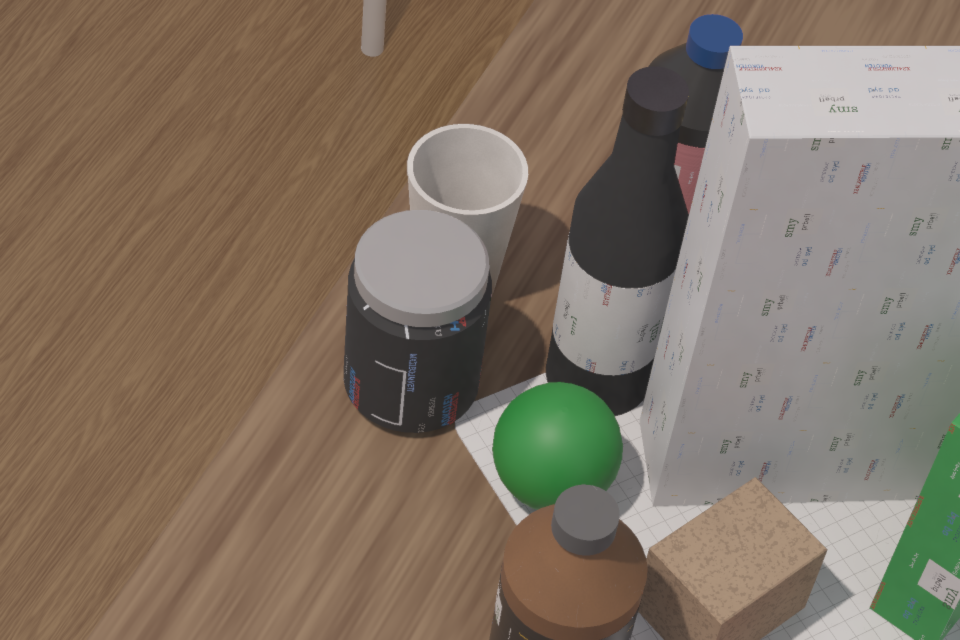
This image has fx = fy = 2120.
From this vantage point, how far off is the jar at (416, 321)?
Its depth is about 108.4 cm.
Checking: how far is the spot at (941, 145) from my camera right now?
Depth: 93.0 cm.
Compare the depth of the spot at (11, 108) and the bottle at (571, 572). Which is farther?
I'd go with the spot at (11, 108).
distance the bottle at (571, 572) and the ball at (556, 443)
12.8 cm
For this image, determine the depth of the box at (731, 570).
About 105.6 cm from the camera.
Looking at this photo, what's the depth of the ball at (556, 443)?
Roughly 108.9 cm.
